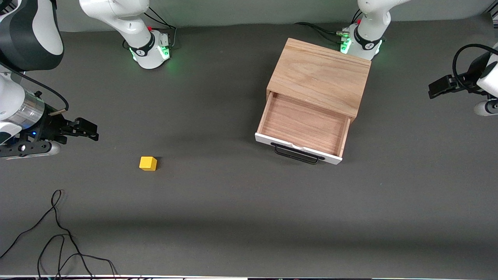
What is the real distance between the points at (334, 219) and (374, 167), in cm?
27.5
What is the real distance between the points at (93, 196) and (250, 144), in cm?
68.3
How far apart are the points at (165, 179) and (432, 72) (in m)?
1.308
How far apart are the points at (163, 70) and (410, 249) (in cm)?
130.9
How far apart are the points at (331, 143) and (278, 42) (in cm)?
61.6
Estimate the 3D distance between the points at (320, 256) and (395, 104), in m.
0.737
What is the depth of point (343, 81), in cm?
95.4
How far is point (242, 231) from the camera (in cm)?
98.5
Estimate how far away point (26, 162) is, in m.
1.123
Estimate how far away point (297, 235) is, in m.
0.969
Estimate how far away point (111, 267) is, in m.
0.957
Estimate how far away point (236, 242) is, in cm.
97.0
